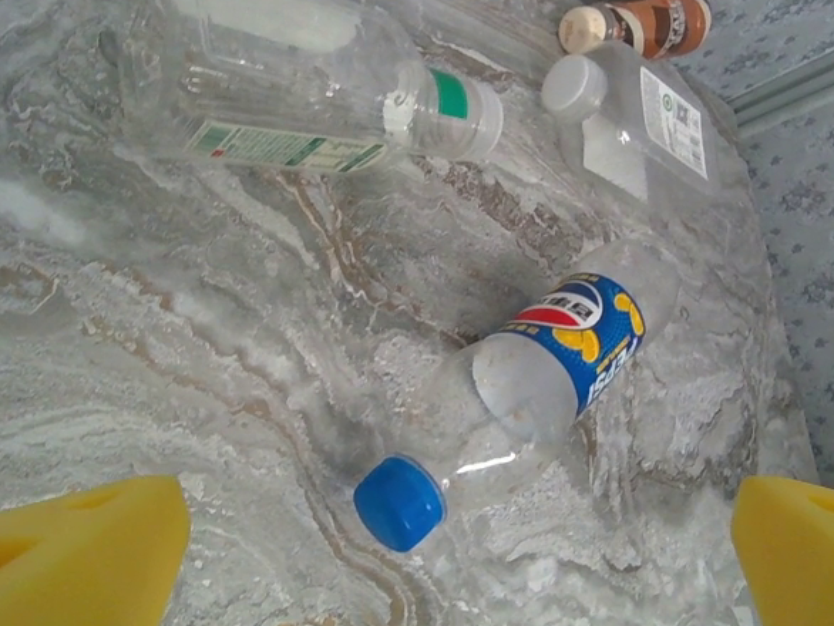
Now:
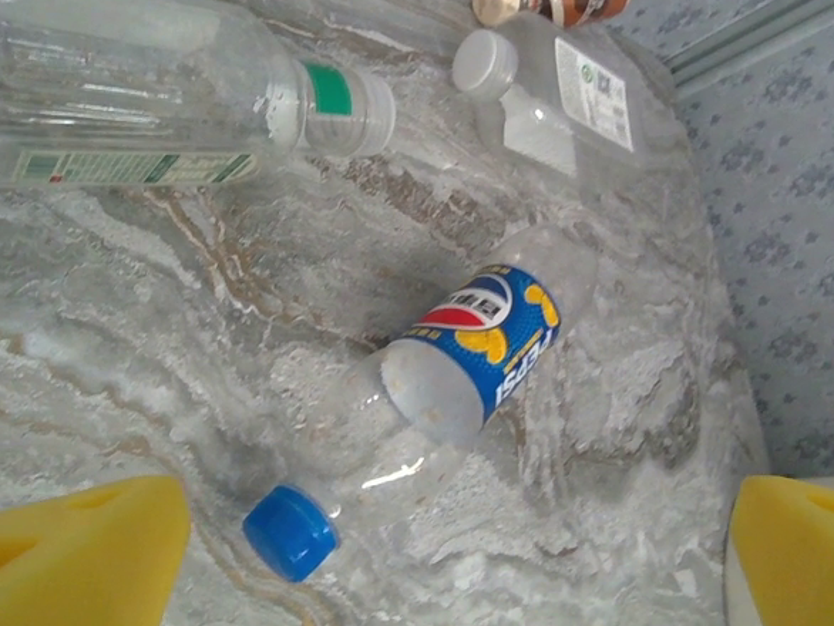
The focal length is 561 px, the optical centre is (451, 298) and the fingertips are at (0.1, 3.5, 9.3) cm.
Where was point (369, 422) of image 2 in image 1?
[457, 415]
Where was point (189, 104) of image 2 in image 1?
[337, 93]
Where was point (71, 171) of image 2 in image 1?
[233, 146]
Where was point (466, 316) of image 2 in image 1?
[561, 316]
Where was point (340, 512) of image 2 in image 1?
[448, 488]
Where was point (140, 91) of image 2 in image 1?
[298, 77]
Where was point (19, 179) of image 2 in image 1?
[189, 150]
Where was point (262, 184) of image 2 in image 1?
[375, 179]
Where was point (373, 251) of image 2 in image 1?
[467, 252]
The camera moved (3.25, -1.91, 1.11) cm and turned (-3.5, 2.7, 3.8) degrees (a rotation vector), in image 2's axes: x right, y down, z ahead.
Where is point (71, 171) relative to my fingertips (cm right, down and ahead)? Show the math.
Same point in image 1: (233, 146)
Lens distortion: small
Corrected for the turn = (233, 146) rotated by (3.5, -2.7, -3.8) degrees = (186, 121)
Shift in x = 186 - 71 = 115 px
Pixels from centre = 186 - 451 = -265 px
Depth = (focal length * move right - pixels from centre * move ahead) / shift = (561 * 3.25 - (-265) * 1.11) / 115 = (1823.25 - (-294.15)) / 115 = 2117.4 / 115 = 18.4 cm
Right of the camera: about -12.7 cm
Down from the camera: about -4.2 cm
From the fingertips = (right, down, depth) - fingertips = (-12.7, -4.2, 18.4) - (0.1, 3.5, 9.3) = (-12.8, -7.7, 9.1) cm
Is that point where the fingertips would close? no
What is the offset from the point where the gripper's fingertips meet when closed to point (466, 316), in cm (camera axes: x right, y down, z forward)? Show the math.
Same point in image 1: (561, 316)
Lens distortion: small
Corrected for the turn = (561, 316) rotated by (3.5, -2.7, -3.8) degrees = (534, 275)
Shift in x = 534 - 466 = 68 px
Pixels from centre = 534 - 451 = 83 px
Depth = (focal length * move right - pixels from centre * move ahead) / shift = (561 * 3.25 - 83 * 1.11) / 68 = (1823.25 - 92.13) / 68 = 1731.12 / 68 = 25.5 cm
Right of the camera = (x - centre x) * depth / focal length = (466 - 451) * 25.5 / 561 = 0.7 cm
Down from the camera = (y - centre y) * depth / focal length = (316 - 298) * 25.5 / 561 = 0.8 cm
From the fingertips = (right, down, depth) - fingertips = (0.7, 0.8, 25.5) - (0.1, 3.5, 9.3) = (0.6, -2.7, 16.2) cm
Is that point where the fingertips would close? no
